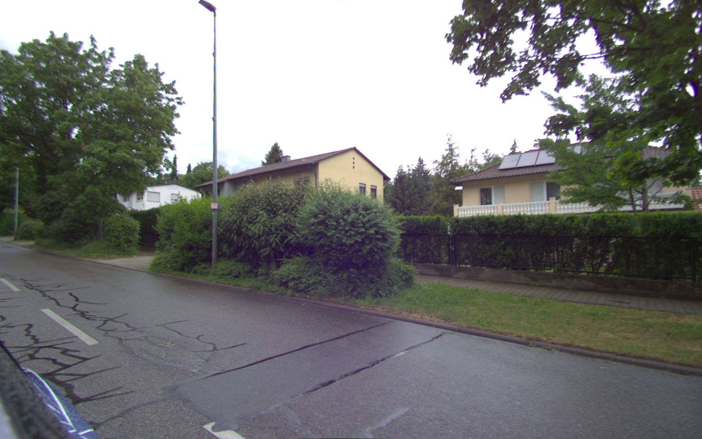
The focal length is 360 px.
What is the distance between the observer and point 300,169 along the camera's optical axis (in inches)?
1330

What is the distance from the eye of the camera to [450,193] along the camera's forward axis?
35.8 meters

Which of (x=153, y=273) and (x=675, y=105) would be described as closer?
(x=675, y=105)

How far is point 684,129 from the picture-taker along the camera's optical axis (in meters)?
5.57

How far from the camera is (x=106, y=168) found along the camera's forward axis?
66.7 ft

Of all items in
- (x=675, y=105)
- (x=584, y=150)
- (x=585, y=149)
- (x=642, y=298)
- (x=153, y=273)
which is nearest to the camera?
(x=675, y=105)

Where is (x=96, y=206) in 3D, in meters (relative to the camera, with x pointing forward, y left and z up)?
(20.30, 13.85, 0.64)

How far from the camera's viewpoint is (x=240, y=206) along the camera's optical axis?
1153 cm

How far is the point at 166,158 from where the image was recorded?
87.1 feet

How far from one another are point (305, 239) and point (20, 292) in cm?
678

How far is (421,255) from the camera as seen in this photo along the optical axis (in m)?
11.7

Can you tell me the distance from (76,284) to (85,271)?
13.9 ft

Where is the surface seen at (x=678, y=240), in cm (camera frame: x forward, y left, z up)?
(805, -735, -47)

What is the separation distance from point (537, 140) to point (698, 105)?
1149cm

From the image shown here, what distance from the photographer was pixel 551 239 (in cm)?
961

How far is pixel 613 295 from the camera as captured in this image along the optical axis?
27.5 ft

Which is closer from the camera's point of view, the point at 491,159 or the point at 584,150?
the point at 584,150

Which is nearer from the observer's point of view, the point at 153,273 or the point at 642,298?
the point at 642,298

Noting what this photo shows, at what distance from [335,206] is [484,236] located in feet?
16.3

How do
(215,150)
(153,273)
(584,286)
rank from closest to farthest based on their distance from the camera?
(584,286) < (215,150) < (153,273)

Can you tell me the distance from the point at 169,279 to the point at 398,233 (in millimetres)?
8124

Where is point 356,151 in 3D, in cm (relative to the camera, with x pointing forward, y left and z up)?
(3644, -110, 650)

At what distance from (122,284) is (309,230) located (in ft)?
19.0
